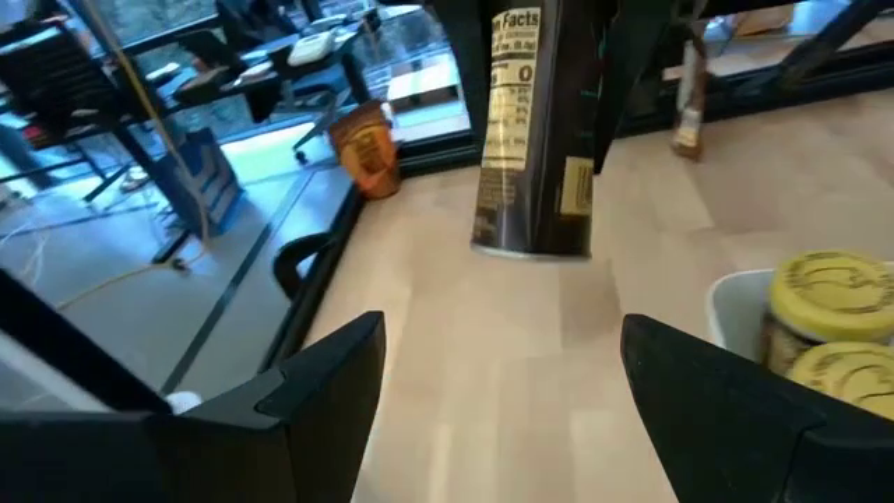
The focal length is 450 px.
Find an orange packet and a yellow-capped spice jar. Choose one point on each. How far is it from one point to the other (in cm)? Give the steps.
Orange packet: at (365, 146), depth ~ 56.1 cm
Yellow-capped spice jar: at (833, 285), depth ~ 19.7 cm
Offset across the image ~ 31.3 cm
Depth offset = 56.1 - 19.7 = 36.4 cm
Distance = sqrt(offset across the image**2 + depth offset**2) = sqrt(31.3**2 + 36.4**2) = 48.0 cm
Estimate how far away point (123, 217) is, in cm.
321.5
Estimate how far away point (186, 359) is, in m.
1.84
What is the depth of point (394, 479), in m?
0.31
